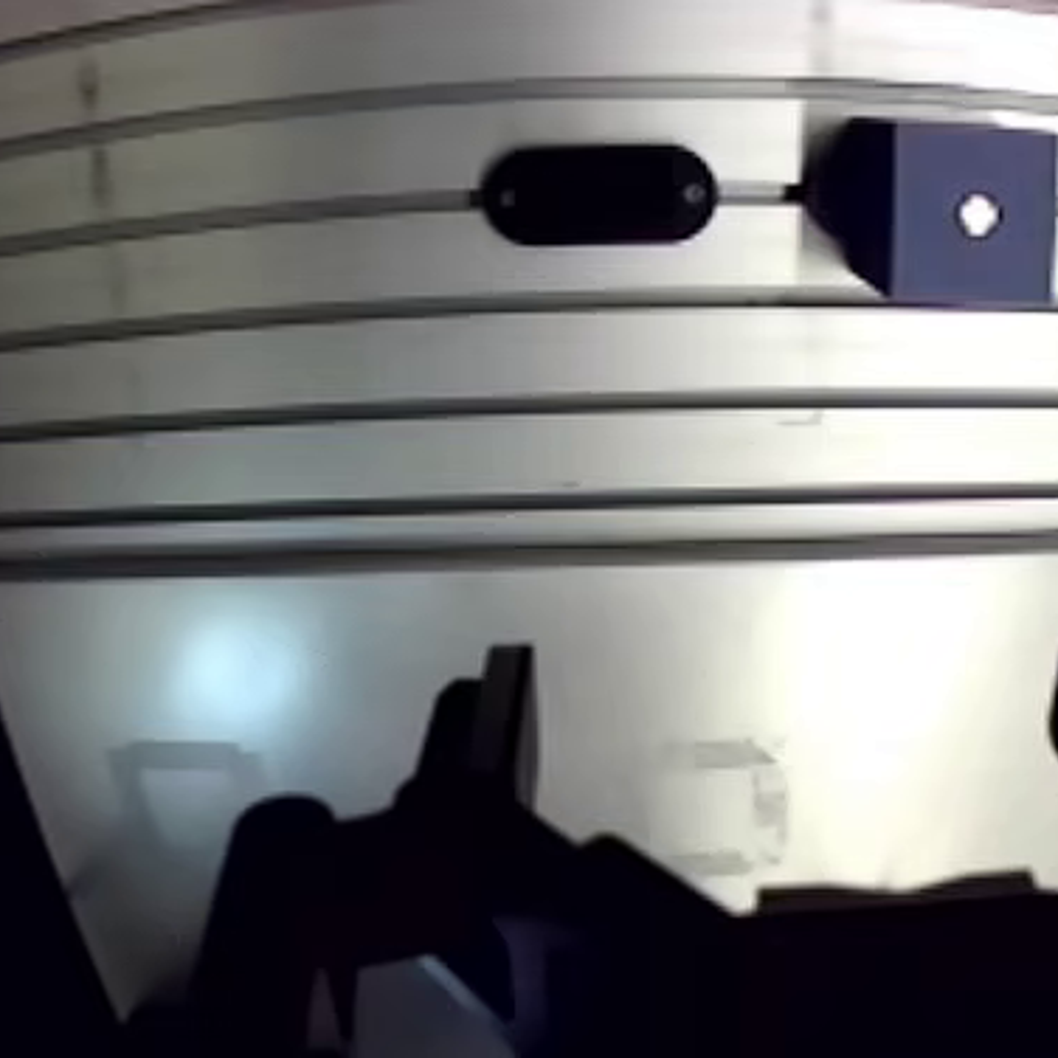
Longest side of the black oblong holder — how long? Reply in plain English.
Answer:
Roughly 4.4 inches.
Compare the slotted table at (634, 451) with the blue cube: which one is closer to the camera? Reply in plain English.
Answer:
The nearer one is the blue cube.
Tell me how far into the scene the black oblong holder sits, measured from the camera. Reply in plain English.
Answer:
I'd say 18.1 inches.
